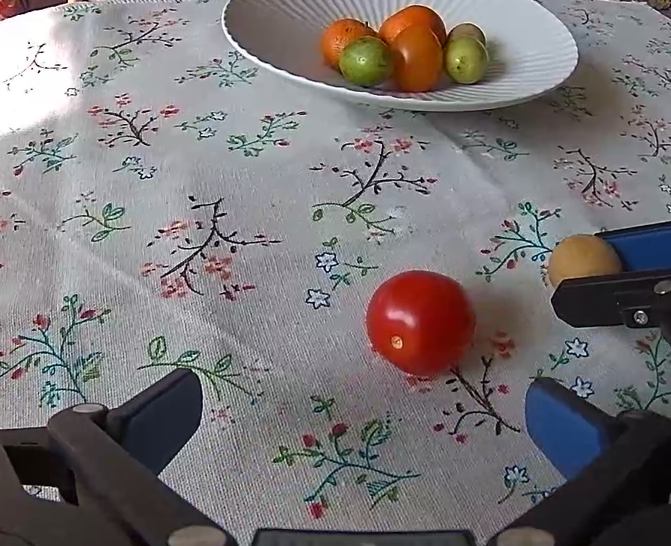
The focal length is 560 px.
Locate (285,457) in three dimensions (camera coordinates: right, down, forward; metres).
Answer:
(-0.016, 0.057, 0.165)

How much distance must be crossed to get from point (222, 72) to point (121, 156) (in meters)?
0.100

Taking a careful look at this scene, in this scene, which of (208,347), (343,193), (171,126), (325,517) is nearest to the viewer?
(325,517)

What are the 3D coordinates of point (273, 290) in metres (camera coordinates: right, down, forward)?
(-0.023, 0.007, 0.210)

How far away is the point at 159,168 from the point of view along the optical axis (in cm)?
24.9

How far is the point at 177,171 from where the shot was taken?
248 mm

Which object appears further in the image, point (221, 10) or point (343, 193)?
point (221, 10)

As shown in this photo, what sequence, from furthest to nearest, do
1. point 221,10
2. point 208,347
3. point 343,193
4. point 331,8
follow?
point 221,10, point 331,8, point 343,193, point 208,347

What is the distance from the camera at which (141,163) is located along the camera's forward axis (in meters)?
0.251

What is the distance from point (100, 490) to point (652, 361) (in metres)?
0.195

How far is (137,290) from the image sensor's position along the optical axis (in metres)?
0.203

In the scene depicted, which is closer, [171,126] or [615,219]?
[615,219]

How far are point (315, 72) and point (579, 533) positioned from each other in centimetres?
27.3

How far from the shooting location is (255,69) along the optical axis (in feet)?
1.070

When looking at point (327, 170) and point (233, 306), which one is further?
point (327, 170)

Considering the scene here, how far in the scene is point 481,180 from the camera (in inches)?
10.02

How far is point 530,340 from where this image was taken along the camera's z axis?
0.199m

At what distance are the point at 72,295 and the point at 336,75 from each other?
0.606ft

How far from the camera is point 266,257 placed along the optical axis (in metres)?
0.218

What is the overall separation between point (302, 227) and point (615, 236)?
4.91 inches

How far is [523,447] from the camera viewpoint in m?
0.169

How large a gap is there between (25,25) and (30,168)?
0.178 meters

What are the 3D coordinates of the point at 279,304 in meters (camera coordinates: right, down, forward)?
(-0.021, 0.012, 0.205)
